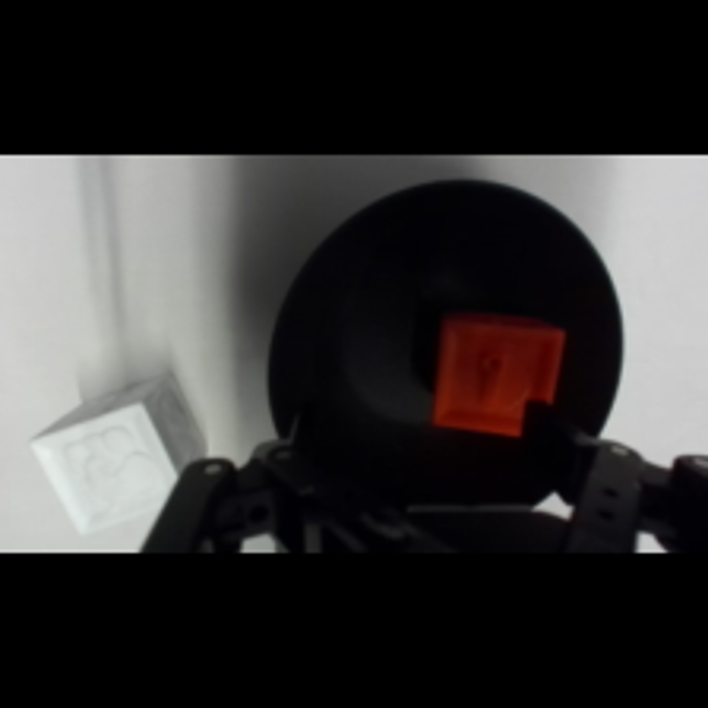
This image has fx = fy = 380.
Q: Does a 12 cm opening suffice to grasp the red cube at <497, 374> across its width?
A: Yes
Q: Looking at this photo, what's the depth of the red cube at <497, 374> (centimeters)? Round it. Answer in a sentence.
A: Relative to the camera, the red cube at <497, 374> sits at a depth of 20 cm.
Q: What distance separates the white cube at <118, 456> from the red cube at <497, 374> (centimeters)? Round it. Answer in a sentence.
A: Measured in 3D, the distance from the white cube at <118, 456> to the red cube at <497, 374> is 19 cm.
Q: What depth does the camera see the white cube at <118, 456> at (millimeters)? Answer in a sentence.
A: The camera sees the white cube at <118, 456> at a depth of 180 mm.
